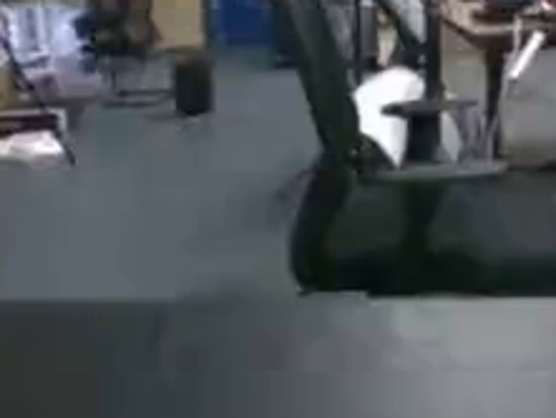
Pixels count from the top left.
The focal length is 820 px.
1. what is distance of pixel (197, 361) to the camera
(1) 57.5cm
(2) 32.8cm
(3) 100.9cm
(1) 57.5cm
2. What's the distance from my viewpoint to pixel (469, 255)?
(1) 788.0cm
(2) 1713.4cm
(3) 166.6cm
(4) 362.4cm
(3) 166.6cm
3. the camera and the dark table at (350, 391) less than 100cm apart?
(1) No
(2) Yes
(2) Yes
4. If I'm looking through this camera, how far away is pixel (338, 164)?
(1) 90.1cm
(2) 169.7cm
(2) 169.7cm
